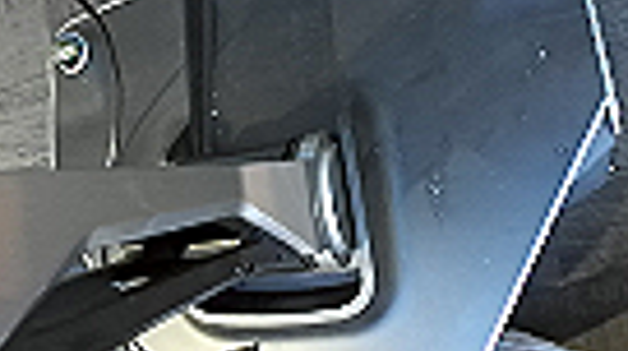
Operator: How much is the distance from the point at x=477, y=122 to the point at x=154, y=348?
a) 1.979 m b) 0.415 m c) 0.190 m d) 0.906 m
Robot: b
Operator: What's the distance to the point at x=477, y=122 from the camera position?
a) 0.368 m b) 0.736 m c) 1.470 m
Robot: a
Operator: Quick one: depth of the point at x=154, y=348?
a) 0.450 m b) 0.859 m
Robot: a
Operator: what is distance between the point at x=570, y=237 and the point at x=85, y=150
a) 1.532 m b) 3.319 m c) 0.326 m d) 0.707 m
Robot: d
